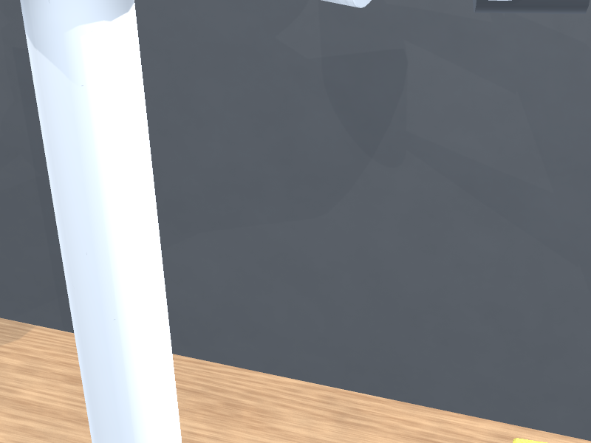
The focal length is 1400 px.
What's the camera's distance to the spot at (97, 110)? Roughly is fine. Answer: 0.7 metres or so.
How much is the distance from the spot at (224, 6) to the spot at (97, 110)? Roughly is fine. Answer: About 0.6 metres apart.
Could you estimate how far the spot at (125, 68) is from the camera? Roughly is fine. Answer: About 0.7 metres.
